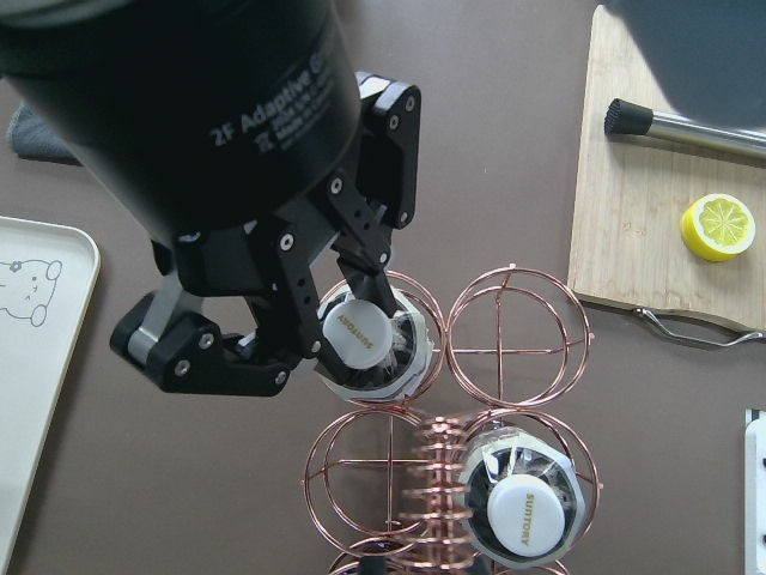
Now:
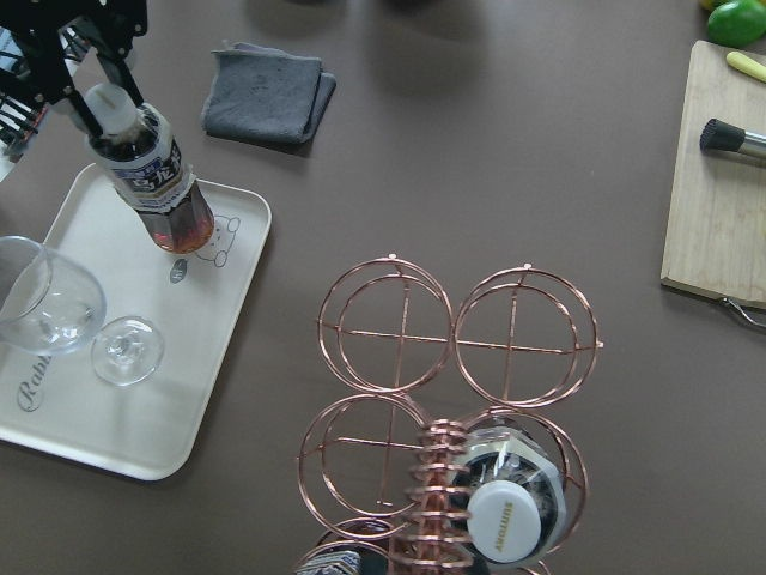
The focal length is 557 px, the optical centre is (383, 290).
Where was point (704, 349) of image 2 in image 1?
[619, 370]
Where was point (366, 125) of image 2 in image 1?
hidden
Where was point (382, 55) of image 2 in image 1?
hidden
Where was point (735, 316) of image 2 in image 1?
[651, 328]
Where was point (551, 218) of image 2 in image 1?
[439, 230]
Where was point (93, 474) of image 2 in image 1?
out of view
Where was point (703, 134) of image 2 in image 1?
[607, 117]
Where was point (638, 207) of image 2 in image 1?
[539, 208]
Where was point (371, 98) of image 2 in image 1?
hidden
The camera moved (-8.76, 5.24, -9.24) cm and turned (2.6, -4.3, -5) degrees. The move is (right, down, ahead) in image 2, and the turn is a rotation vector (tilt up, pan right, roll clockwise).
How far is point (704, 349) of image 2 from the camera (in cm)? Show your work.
Match in image 1: (619, 370)
Lens distortion: small
Without the rotation = (619, 370) rotated by (-2.6, 4.3, 5) degrees = (663, 422)
Shift in y = 422 − 349 = 73 px
Pixels from centre = 422 − 290 = 132 px
Depth = (focal length × move down − pixels from centre × move ahead) ÷ shift = (557 × 5.24 − 132 × (-9.24)) ÷ 73 = (2918.68 − (-1219.68)) ÷ 73 = 4138.36 ÷ 73 = 56.7 cm
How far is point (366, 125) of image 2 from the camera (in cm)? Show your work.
Match in image 1: hidden, so can't triangulate
Depth by eye ≈ 64.7 cm
